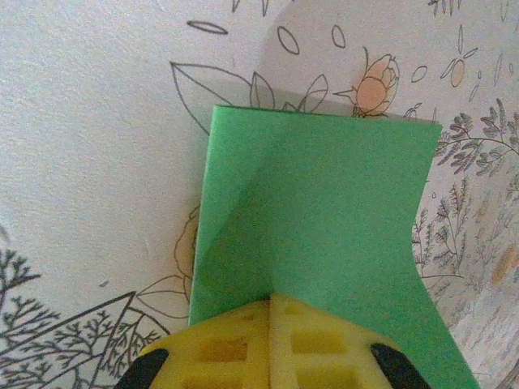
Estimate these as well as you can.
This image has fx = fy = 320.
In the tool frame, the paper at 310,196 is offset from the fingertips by 0.4 in to the right, 1.4 in up and 0.3 in forward.
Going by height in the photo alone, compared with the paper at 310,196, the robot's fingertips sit lower.
